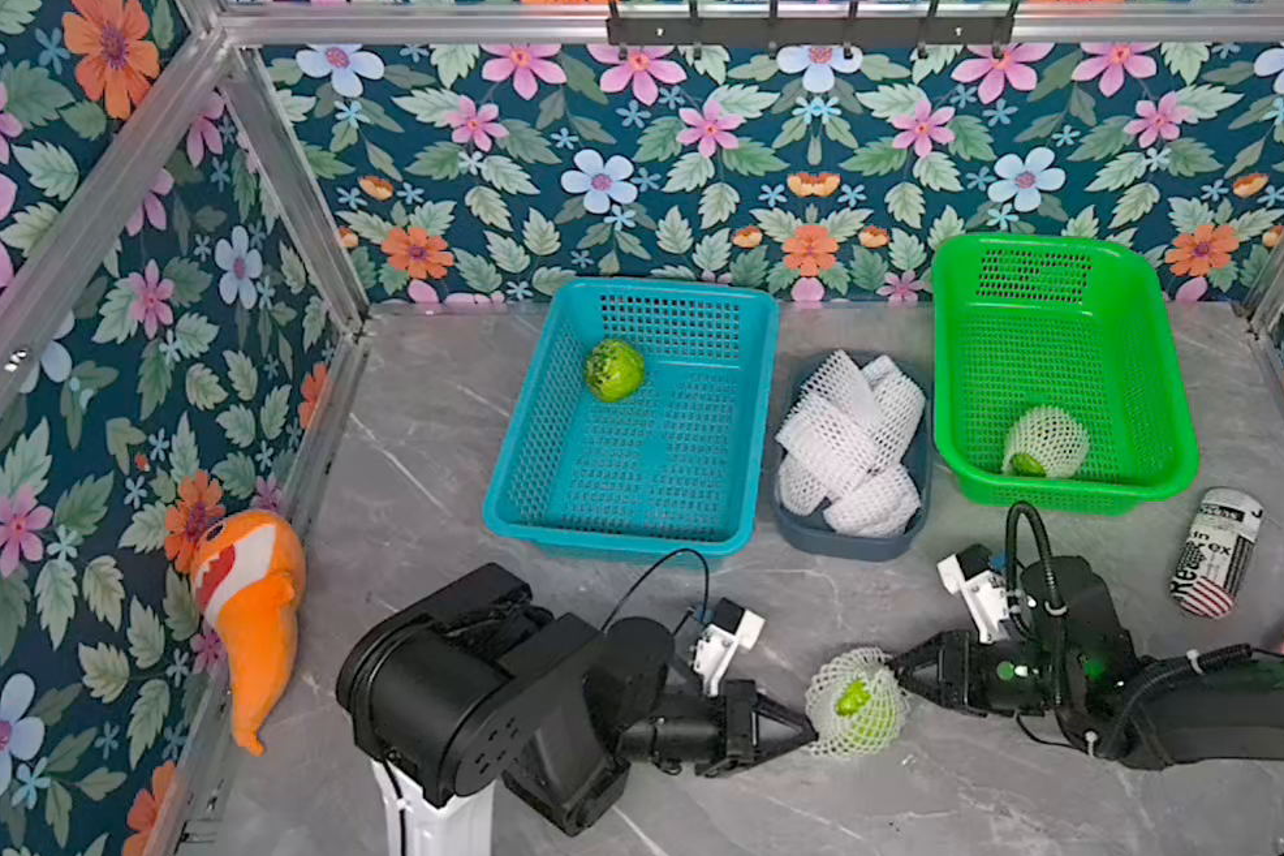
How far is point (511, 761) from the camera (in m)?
0.54
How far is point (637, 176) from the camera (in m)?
1.11
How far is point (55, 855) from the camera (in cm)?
76.8
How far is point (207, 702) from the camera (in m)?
0.95
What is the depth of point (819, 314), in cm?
123.2
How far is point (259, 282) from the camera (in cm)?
107.3
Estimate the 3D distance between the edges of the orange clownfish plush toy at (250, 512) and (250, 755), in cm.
22.3
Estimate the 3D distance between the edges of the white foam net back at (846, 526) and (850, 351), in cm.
19.7
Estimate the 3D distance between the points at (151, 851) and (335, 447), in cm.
43.3
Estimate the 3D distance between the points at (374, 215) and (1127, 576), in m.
0.95
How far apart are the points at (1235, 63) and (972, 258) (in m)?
0.34
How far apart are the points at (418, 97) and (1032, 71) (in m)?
0.66
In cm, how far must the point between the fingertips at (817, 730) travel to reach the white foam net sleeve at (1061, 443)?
39.1
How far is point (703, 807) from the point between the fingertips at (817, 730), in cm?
12.0
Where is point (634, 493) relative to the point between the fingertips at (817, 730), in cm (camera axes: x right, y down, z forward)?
-18.8, -19.4, 18.8
